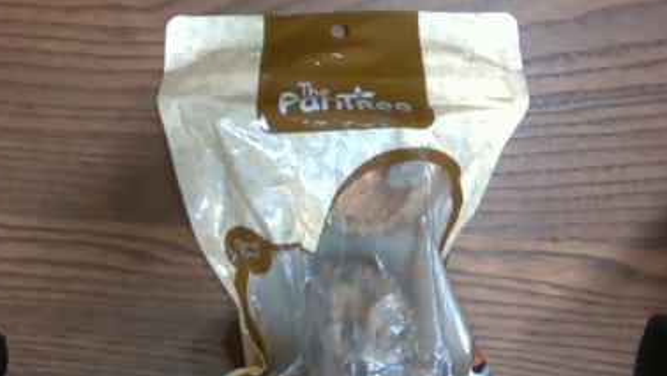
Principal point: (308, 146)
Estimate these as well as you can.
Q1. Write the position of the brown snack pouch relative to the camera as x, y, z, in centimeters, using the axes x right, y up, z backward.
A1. (1.4, 1.2, -22.7)

